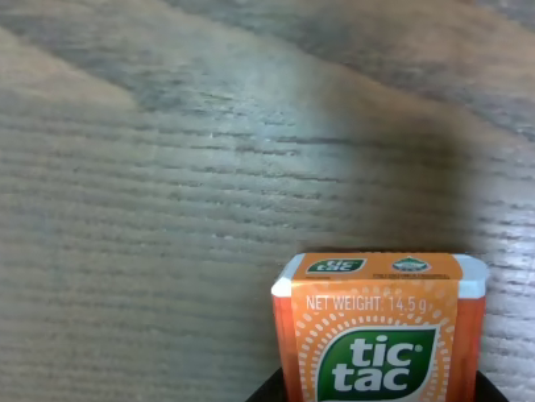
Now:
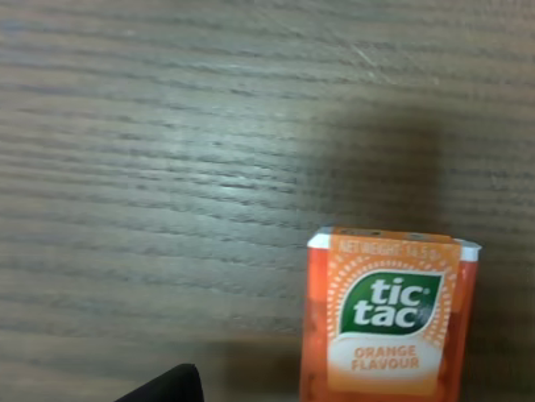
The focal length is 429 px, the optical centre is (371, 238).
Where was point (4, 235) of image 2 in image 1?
out of view
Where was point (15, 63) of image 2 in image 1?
out of view
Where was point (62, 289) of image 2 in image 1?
out of view
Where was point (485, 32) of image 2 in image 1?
out of view
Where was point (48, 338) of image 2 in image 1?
out of view
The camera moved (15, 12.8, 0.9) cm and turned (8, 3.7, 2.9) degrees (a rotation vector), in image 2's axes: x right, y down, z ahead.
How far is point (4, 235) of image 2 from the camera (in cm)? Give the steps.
Match in image 1: out of view, so can't triangulate
Depth by eye ≈ 9.7 cm
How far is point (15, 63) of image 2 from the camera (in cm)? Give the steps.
Match in image 1: out of view, so can't triangulate
Depth by eye ≈ 9.3 cm
